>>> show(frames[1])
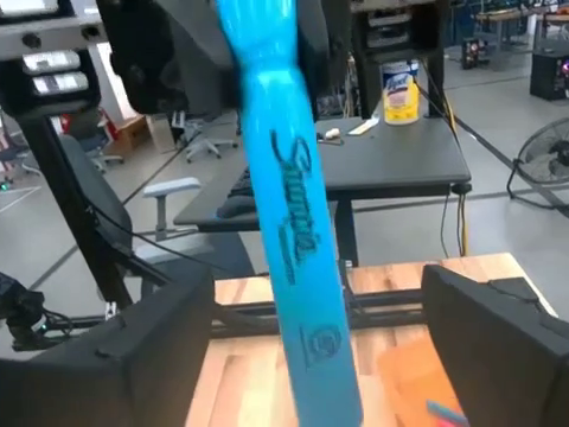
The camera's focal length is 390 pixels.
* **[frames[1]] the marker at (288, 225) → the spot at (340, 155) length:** 41.4 in
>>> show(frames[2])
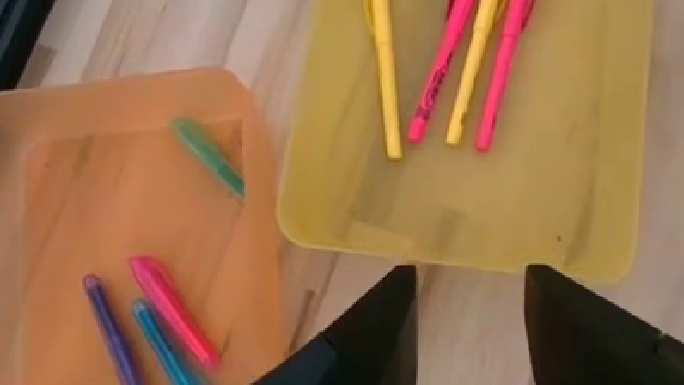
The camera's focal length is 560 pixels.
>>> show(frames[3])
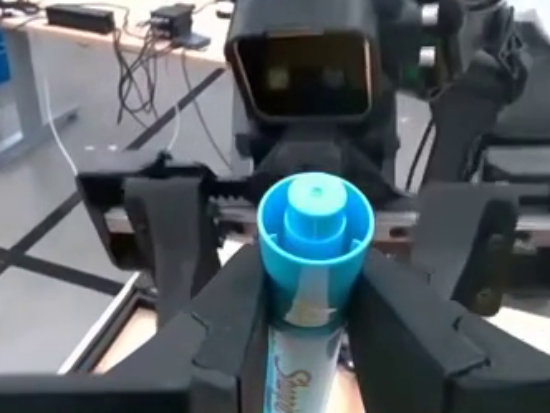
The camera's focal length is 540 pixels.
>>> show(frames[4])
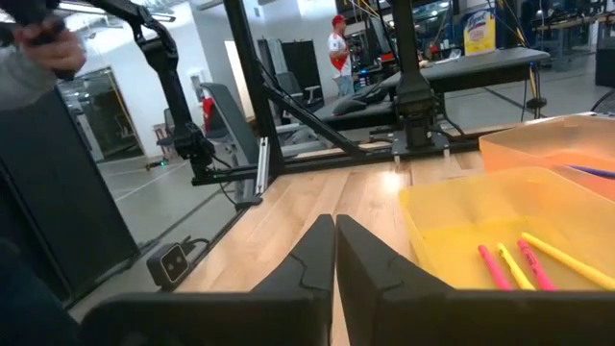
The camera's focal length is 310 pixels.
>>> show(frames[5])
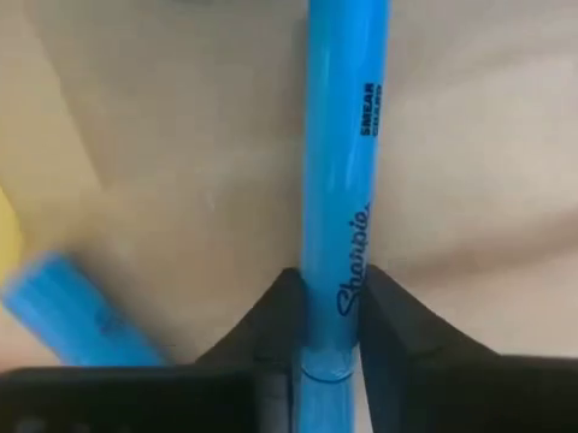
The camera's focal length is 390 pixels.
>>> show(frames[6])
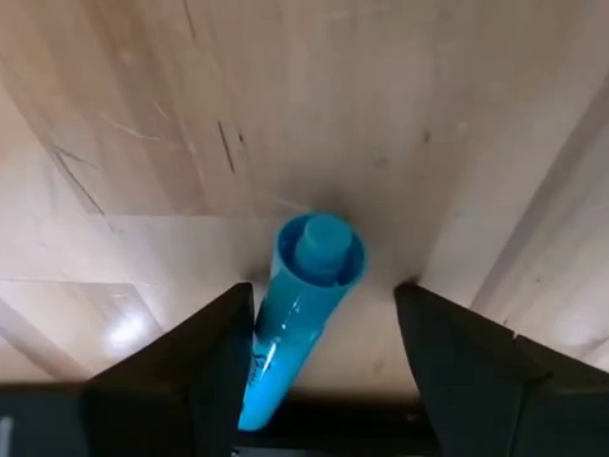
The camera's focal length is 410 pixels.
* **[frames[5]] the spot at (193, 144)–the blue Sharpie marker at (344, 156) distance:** 1.7 in
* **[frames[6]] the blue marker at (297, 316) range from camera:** 3.4 in
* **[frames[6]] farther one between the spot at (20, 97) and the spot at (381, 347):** The spot at (381, 347)
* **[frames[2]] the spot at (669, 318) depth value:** 12.3 in
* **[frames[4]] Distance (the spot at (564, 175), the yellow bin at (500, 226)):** 6.8 in
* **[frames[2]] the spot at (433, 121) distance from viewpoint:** 14.1 in
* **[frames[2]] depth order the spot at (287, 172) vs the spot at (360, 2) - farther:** The spot at (360, 2)
